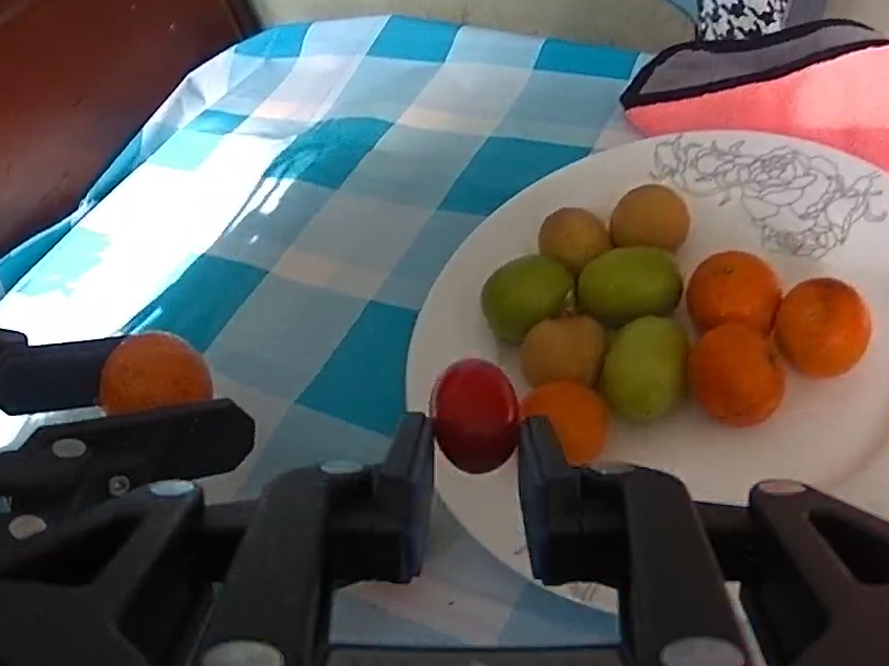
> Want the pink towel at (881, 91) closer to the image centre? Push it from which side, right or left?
Right
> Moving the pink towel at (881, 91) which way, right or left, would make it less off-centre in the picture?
Left
